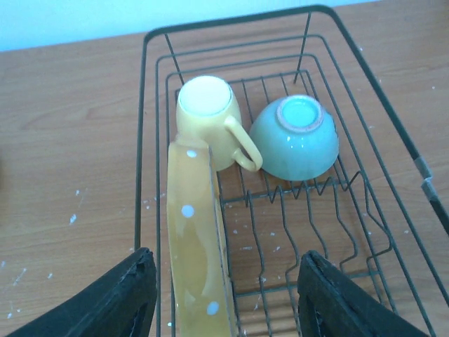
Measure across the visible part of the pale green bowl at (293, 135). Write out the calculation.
True size ≈ 10.4 cm
Opposite edges: (280, 98), (310, 178)
Size in the image = √((310 - 280)² + (178 - 98)²) = 85 px
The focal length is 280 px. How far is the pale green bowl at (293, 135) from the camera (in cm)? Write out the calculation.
Distance from the camera = focal length · true size / size in the image = 280 · 10.4 / 85 = 34.3 cm
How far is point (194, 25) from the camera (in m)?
0.36
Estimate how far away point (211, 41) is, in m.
0.52
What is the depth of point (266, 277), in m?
0.31
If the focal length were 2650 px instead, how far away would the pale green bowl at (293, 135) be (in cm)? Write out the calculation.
Distance from the camera = focal length · true size / size in the image = 2650 · 10.4 / 85 = 324.2 cm
